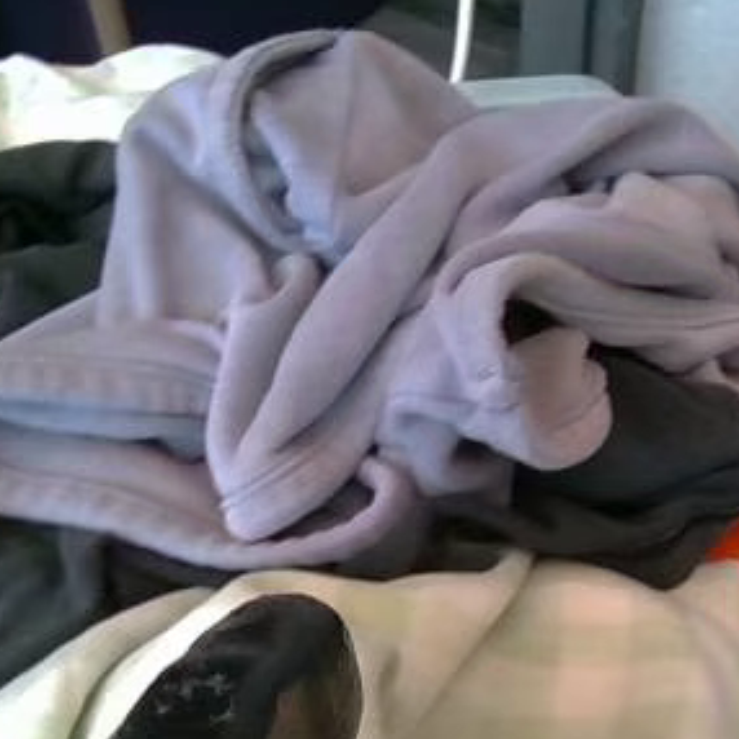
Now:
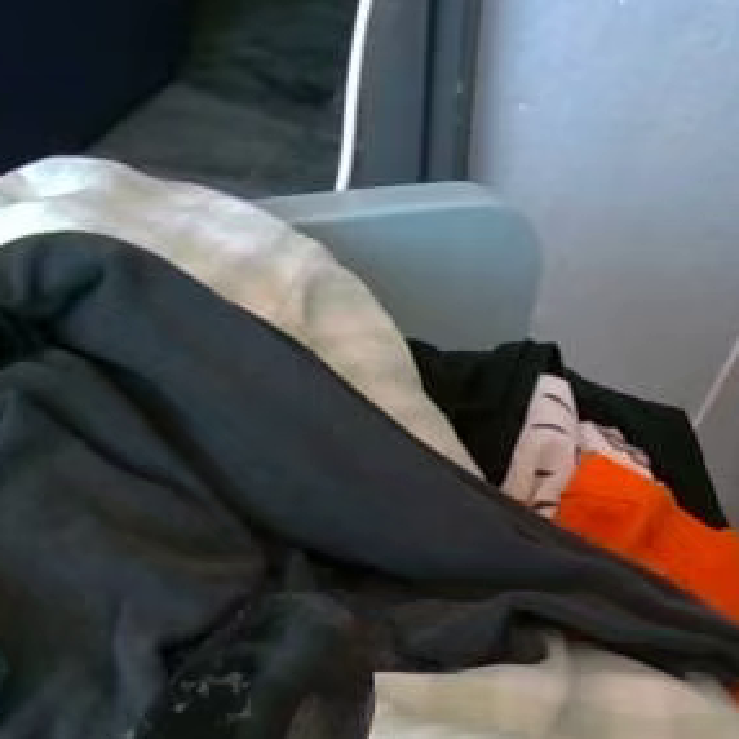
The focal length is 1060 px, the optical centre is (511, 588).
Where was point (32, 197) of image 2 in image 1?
[114, 91]
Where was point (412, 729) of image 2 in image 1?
hidden
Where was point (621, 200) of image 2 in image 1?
out of view
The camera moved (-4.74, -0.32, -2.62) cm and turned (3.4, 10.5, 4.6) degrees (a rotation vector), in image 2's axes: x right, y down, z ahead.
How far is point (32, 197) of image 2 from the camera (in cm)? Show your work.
Same point in image 1: (114, 91)
Lens distortion: small
With the camera's turn undone = (114, 91) rotated by (-3.4, -10.5, -4.6) degrees = (-153, 166)
Disparity in x = -153 - 32 = -185 px
Pixels from centre = -153 - 511 = -664 px
Depth = (focal length · move right - pixels from centre · move ahead) / disparity = (1060 · (-4.74) - (-664) · (-2.62)) / (-185) = (-5024.4 - 1739.68) / (-185) = -6764.08 / (-185) = 36.6 cm
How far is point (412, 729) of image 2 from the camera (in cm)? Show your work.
Same point in image 1: hidden, so can't triangulate
Depth by eye ≈ 18.2 cm
